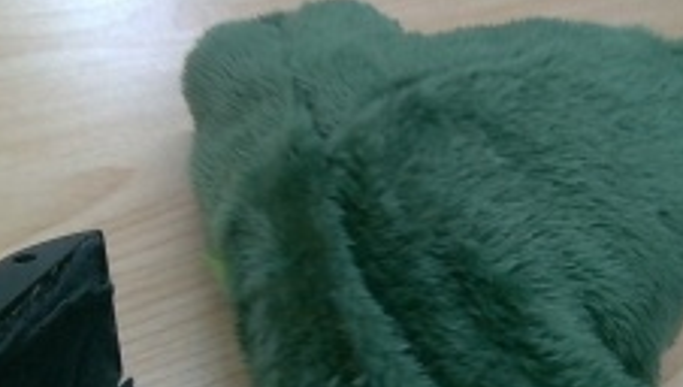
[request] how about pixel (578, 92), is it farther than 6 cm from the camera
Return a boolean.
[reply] true
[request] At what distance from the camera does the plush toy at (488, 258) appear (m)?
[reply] 0.091 m
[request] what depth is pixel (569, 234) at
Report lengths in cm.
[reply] 9.5 cm
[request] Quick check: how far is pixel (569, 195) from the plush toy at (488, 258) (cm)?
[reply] 1.9 cm
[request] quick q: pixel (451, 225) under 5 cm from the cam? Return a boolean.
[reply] false
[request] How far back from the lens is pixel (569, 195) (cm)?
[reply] 10.0 cm
